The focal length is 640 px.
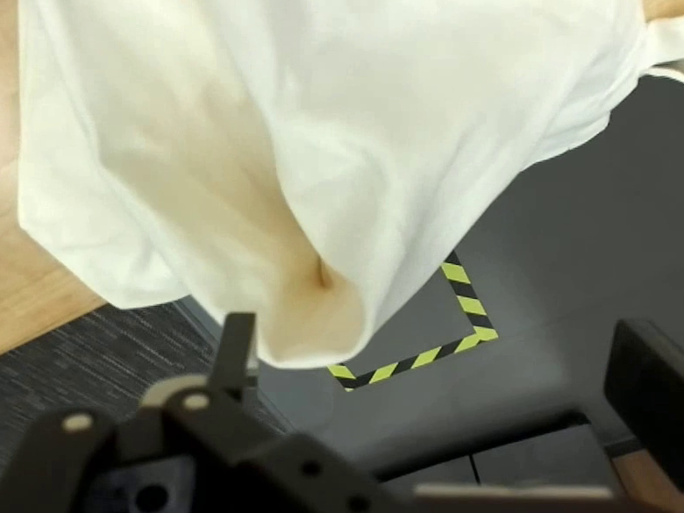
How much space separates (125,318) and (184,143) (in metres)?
1.680

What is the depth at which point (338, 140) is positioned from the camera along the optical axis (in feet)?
0.718

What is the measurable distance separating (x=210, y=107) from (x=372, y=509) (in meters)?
0.228

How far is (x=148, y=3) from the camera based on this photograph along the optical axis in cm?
25.8

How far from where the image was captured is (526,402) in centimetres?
199.0

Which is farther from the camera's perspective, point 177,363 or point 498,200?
point 177,363

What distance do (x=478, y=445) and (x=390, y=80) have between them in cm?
205.4

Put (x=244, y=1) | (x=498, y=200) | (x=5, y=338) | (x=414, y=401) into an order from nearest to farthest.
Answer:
(x=244, y=1) < (x=5, y=338) < (x=498, y=200) < (x=414, y=401)

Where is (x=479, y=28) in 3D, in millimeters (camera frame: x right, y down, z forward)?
(49, -82, 235)

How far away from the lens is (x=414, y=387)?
1931 mm

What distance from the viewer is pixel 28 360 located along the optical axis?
186.7cm

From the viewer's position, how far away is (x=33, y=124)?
29.4 centimetres

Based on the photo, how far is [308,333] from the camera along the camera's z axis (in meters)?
0.236

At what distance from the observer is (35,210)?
0.315 meters

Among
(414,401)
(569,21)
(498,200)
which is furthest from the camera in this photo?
(414,401)

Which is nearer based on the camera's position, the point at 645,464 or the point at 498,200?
the point at 498,200

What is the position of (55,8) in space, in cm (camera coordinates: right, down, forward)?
(-11.1, -9.7, 24.9)

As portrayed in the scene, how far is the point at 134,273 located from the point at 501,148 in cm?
21.4

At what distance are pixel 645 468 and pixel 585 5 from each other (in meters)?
2.093

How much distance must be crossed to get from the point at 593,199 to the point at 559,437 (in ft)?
2.889

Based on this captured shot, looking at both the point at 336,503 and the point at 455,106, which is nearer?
the point at 336,503

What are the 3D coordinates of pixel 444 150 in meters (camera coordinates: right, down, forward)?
(0.035, -0.037, 0.226)

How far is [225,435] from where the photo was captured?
0.336 ft
